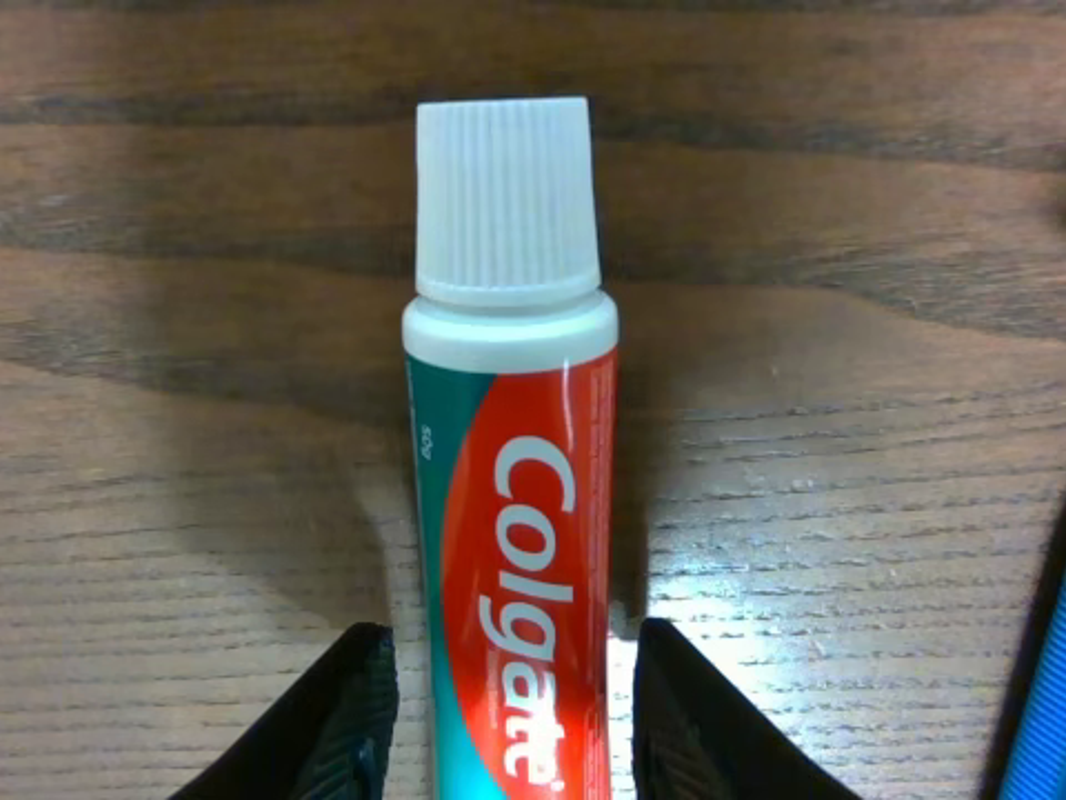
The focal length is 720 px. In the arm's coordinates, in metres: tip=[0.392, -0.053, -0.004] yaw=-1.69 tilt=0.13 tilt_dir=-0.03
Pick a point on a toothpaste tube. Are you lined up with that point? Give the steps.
Toothpaste tube: at (514, 512)
Spot straight below the gripper: (487, 656)
Error right in the picture ~ 0.003 m
Error up in the picture ~ 0.027 m
Picture right, in the arm's axes = (cos(yaw), sin(yaw)) = (cos(-1.69), sin(-1.69)) = (-0.119, -0.993)
Picture up, in the arm's axes = (-sin(yaw), cos(yaw)) = (0.993, -0.119)
Move = error right * picture right + error up * picture up = 0.003 * (-0.119, -0.993) + 0.027 * (0.993, -0.119) = (0.026, -0.006) m
Target = tip + move = (0.392, -0.053) + (0.026, -0.006) = (0.418, -0.059) m
Length of the move = sqrt(0.026**2 + (-0.006)**2) = 0.027 m
Lined up (within 0.02 m)? 0.027 >= 0.02, so no
